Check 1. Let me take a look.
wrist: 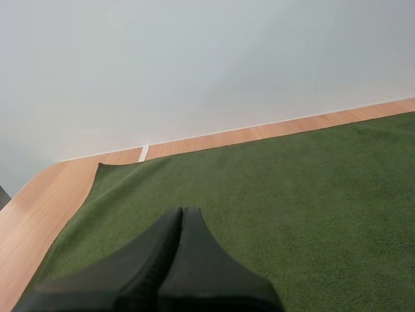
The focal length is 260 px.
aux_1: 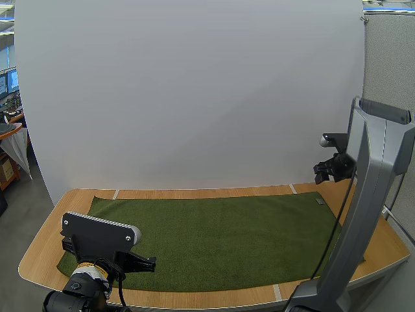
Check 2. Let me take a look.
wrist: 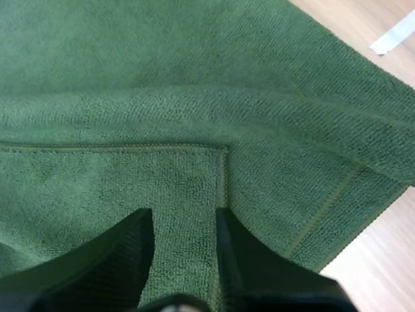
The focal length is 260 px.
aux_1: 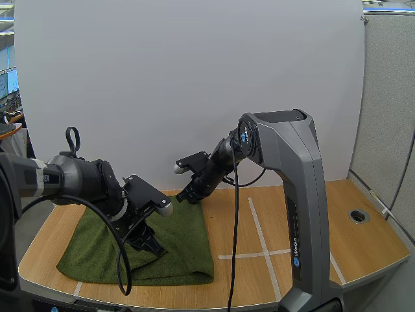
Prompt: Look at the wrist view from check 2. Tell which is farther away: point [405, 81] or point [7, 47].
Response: Comparing point [7, 47] and point [405, 81], the more distant object is point [7, 47].

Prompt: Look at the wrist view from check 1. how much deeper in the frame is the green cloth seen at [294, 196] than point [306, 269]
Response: The offset in depth of the green cloth seen at [294, 196] relative to point [306, 269] is 7.9cm.

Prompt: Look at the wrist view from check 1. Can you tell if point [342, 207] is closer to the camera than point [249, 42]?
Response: Yes.

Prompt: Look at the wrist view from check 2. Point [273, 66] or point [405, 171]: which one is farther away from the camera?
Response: Out of point [273, 66] and point [405, 171], the one further from the camera is point [273, 66].

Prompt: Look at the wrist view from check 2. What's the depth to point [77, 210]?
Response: Point [77, 210] sits 19.5cm from the camera.

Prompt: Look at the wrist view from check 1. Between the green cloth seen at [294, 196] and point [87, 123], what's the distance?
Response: Point [87, 123] lies at a distance from the green cloth seen at [294, 196] of about 38.5cm.

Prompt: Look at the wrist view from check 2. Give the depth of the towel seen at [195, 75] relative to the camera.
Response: The range from the camera to the towel seen at [195, 75] is 19.2cm.

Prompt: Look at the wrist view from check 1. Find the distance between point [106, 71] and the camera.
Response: The camera sees point [106, 71] at a depth of 42.8cm.

